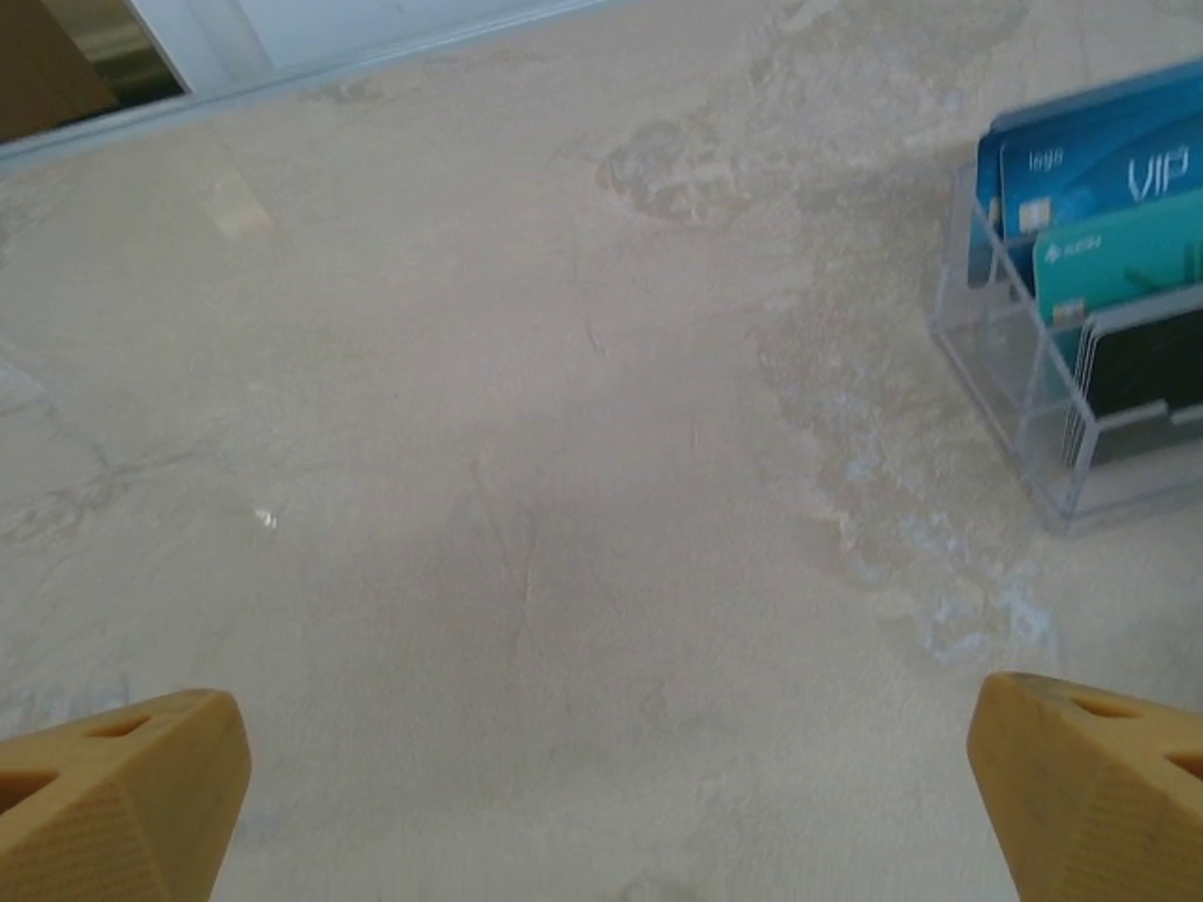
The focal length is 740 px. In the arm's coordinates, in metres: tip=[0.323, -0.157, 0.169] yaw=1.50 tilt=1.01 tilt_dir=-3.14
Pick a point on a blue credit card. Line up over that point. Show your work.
Blue credit card: pixel (1117, 164)
Spot straight below the gripper: (656, 819)
Error right in the picture ~ 0.165 m
Error up in the picture ~ 0.190 m
Picture right, in the arm's axes = (cos(yaw), sin(yaw)) = (cos(1.50), sin(1.50)) = (0.071, 0.997)
Picture up, in the arm's axes = (-sin(yaw), cos(yaw)) = (-0.997, 0.071)
Move = error right * picture right + error up * picture up = 0.165 * (0.071, 0.997) + 0.190 * (-0.997, 0.071) = (-0.178, 0.178) m
Target = tip + move = (0.323, -0.157) + (-0.178, 0.178) = (0.145, 0.021) m
Distance to move = sqrt((-0.178)**2 + 0.178**2) = 0.252 m
Lined up already (within 0.02 m)? 0.252 >= 0.02, so no
